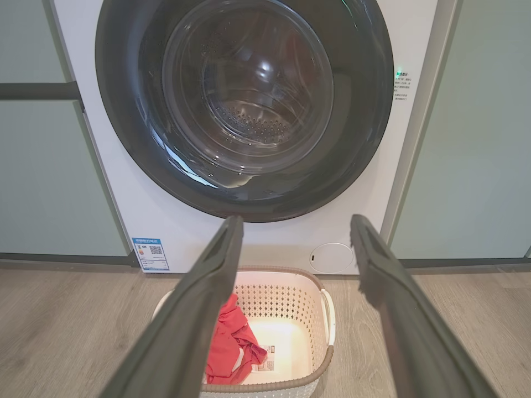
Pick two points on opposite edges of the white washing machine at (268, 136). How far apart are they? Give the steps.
Real size ≈ 59.2 cm
Endpoints: (93, 136), (404, 136)
Apparent size = 404 − 93 = 311 px
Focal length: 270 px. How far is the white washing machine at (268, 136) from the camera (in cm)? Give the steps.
Distance = focal length × real size / apparent size = 270 × 59.2 / 311 = 51.4 cm
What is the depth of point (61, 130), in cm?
49.9
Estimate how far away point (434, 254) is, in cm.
72.5
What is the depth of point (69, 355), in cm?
54.8
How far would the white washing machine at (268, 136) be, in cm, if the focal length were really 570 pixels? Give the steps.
Distance = focal length × real size / apparent size = 570 × 59.2 / 311 = 108.5 cm
